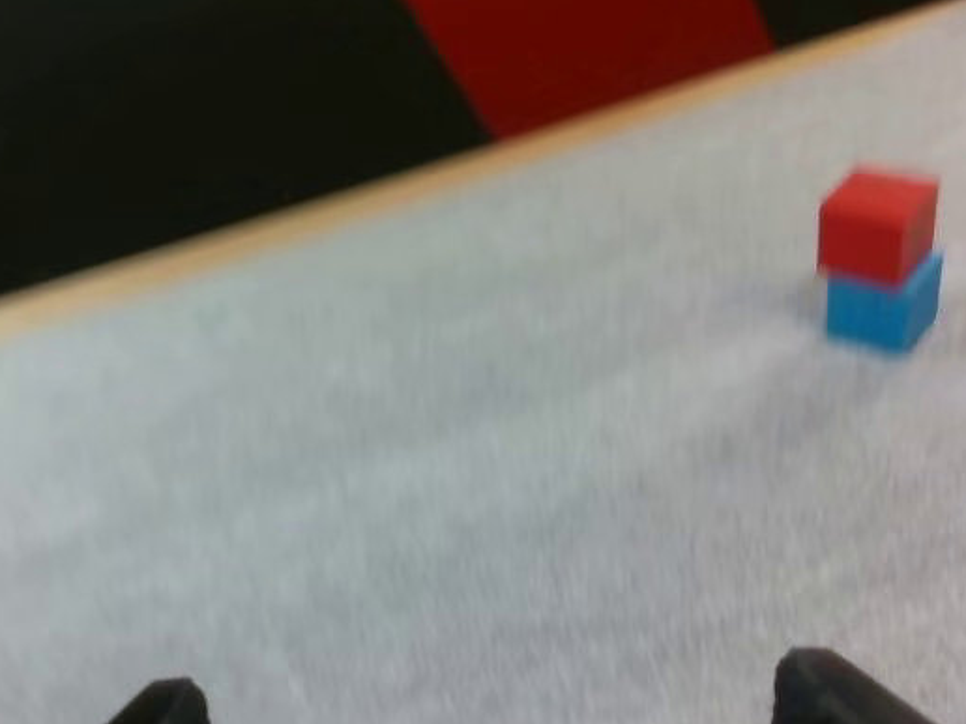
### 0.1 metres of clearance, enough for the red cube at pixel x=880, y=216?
yes

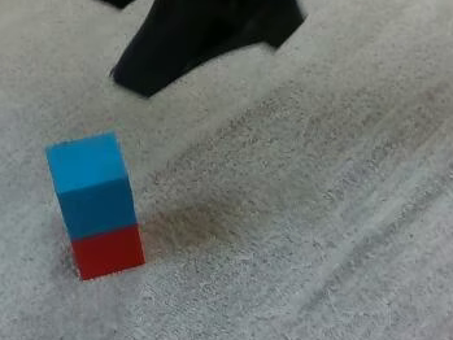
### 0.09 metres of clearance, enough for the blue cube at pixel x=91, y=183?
yes

